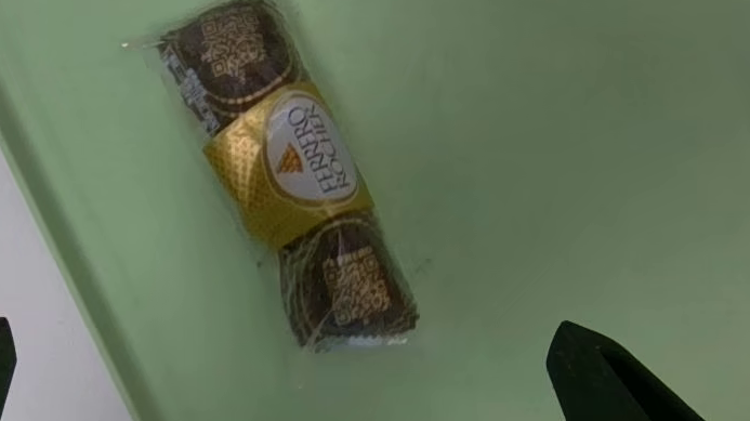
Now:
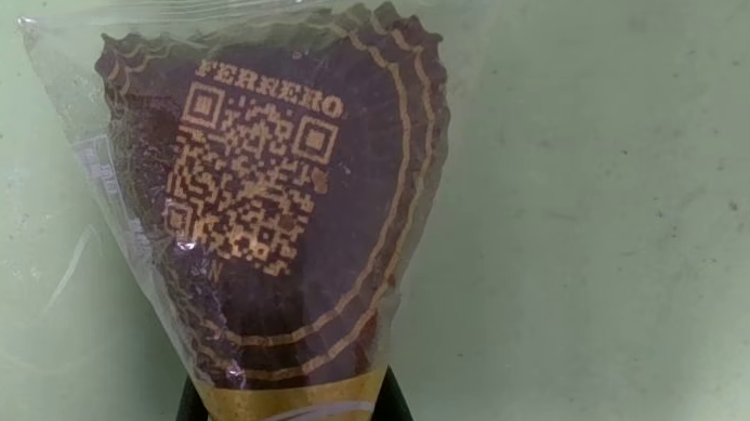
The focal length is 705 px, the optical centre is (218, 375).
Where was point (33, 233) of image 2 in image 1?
[130, 150]
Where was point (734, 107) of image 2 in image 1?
[423, 17]
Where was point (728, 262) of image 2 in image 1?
[455, 82]
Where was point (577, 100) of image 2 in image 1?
[354, 31]
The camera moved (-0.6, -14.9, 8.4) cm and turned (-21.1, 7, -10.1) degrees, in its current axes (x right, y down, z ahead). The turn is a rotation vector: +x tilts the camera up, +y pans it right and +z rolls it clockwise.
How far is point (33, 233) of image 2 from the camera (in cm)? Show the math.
In image 1: (130, 150)
Lens distortion: small
With the camera's turn undone = (130, 150) rotated by (21.1, -7, 10.1) degrees = (88, -226)
Parallax in y = -226 - 233 = -459 px
Pixels from centre = -226 - 375 = -601 px
Depth = (focal length × move down - pixels from centre × move ahead) / parallax = (705 × (-14.9) - (-601) × 8.4) / (-459) = (-10504.5 - (-5048.4)) / (-459) = -5456.1 / (-459) = 11.9 cm
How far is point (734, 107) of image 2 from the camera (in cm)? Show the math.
In image 1: (423, 17)
Lens distortion: small
With the camera's turn undone = (423, 17) rotated by (21.1, -7, 10.1) degrees = (481, -327)
Parallax in y = -327 - 107 = -434 px
Pixels from centre = -327 - 375 = -702 px
Depth = (focal length × move down - pixels from centre × move ahead) / parallax = (705 × (-14.9) - (-702) × 8.4) / (-434) = (-10504.5 - (-5896.8)) / (-434) = -4607.7 / (-434) = 10.6 cm
